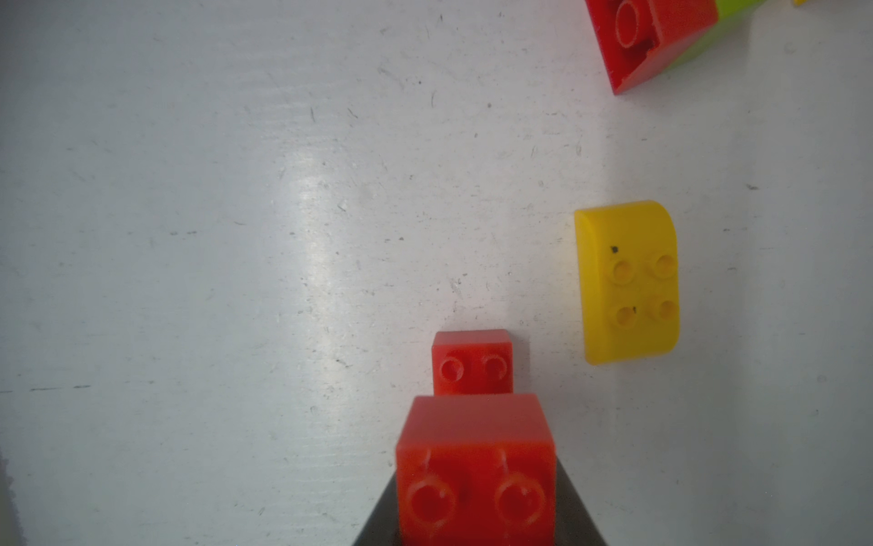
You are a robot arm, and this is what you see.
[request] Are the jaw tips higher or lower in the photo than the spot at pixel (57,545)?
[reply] higher
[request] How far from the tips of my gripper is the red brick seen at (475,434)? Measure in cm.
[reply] 3.9 cm
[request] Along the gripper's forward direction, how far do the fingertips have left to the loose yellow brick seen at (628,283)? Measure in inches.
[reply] 1.6 in
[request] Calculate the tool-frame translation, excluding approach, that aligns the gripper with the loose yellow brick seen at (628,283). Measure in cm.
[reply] right by 6.1 cm / up by 3.6 cm
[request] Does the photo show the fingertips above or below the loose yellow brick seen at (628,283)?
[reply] below
